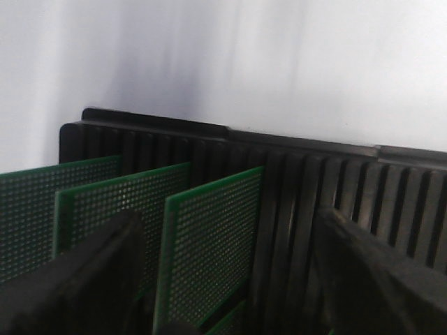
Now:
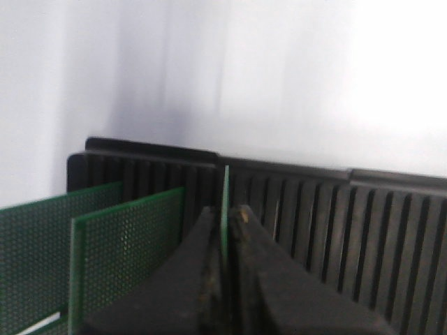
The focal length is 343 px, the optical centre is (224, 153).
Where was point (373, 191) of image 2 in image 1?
[407, 170]
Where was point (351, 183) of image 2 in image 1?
[380, 160]
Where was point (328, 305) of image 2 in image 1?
on the gripper
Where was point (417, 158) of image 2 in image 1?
out of view
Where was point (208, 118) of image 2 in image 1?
[218, 88]
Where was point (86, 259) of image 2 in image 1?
[74, 237]
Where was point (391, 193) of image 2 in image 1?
[429, 172]
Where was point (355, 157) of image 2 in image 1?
[383, 132]
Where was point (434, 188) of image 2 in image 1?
out of view
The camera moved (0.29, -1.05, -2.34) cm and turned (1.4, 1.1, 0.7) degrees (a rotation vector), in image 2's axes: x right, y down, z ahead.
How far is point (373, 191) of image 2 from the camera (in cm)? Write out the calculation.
Same point in image 1: (407, 170)
Lens distortion: small
Without the rotation = (407, 170) rotated by (-1.4, -1.1, -0.7) degrees = (399, 176)
Shift in x = 399 - 373 = 26 px
Pixels from centre = 399 - 224 = 175 px
Depth = (focal length * move right - pixels from centre * move ahead) / shift = (343 * 0.29 - 175 * (-2.34)) / 26 = (99.47 - (-409.5)) / 26 = 508.97 / 26 = 19.6 cm
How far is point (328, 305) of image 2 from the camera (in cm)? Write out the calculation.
Same point in image 1: it moves with the camera, so can't triangulate
Estimated depth ~ 5.8 cm
